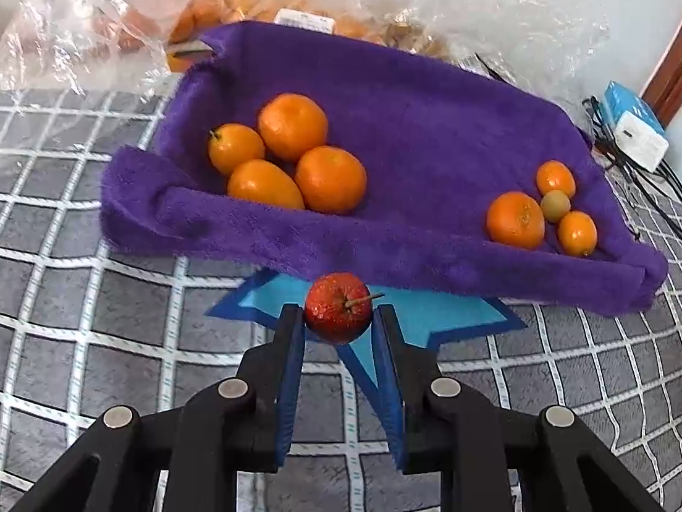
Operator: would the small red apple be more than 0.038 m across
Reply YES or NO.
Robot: NO.
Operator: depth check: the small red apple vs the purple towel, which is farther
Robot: I'd go with the purple towel.
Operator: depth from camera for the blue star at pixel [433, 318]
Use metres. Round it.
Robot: Estimated at 0.20 m.
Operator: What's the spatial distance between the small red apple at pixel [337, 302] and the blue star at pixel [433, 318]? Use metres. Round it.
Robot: About 0.10 m apart.
